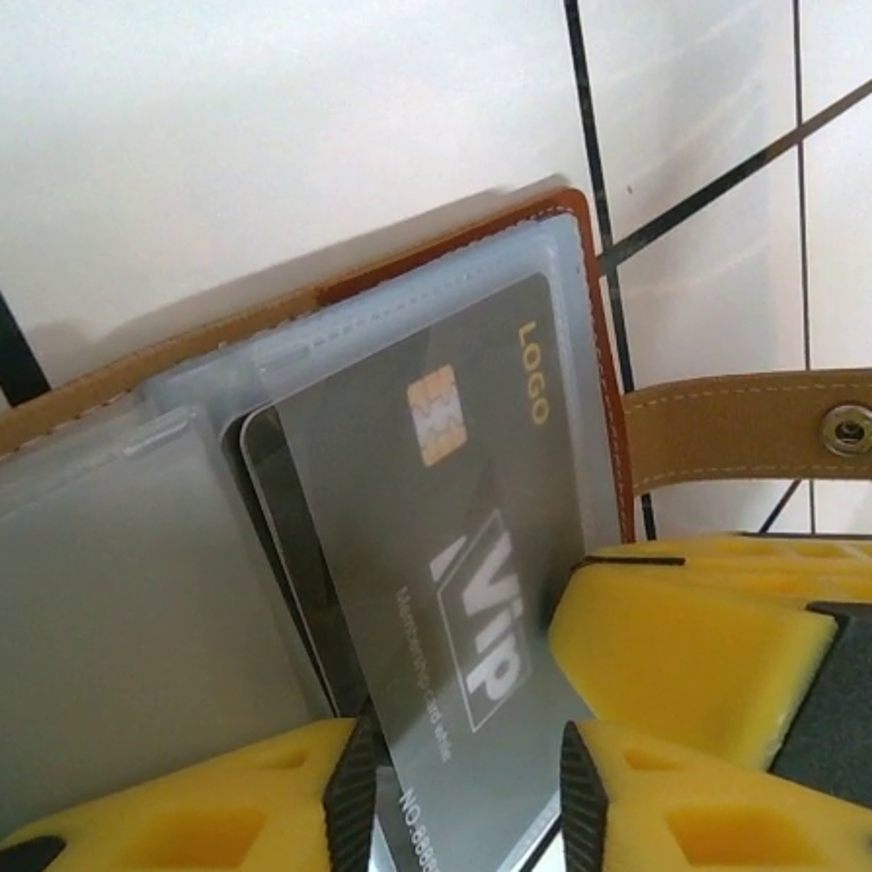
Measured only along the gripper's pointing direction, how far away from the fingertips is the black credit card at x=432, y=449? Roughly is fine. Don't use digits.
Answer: Two centimetres
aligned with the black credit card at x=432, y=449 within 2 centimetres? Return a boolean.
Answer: False
